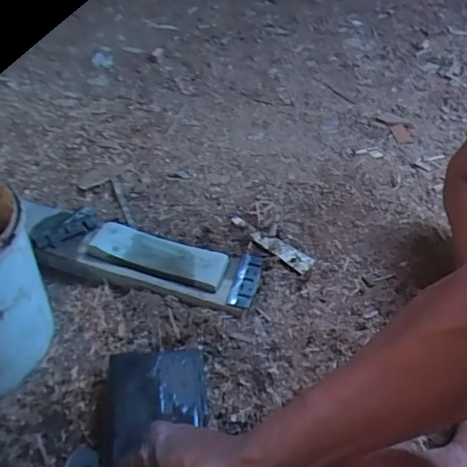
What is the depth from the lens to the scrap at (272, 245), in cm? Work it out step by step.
Edge pixels: (231, 218), (310, 268)
Actual size across the view ≈ 13.4 cm
Size in the image = √((310 − 231)² + (268 − 218)²) = 93 px
Focal length ≈ 480 px
Distance from the camera = focal length × actual size ÷ size in the image = 480 × 13.4 ÷ 93 = 69.2 cm
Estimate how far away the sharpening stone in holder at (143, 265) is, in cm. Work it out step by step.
Edge pixels: (25, 220), (258, 288)
Actual size across the view ≈ 32.3 cm
Size in the image = √((258 − 25)² + (288 − 220)²) = 243 px
Distance from the camera = focal length × actual size ÷ size in the image = 480 × 32.3 ÷ 243 = 63.8 cm
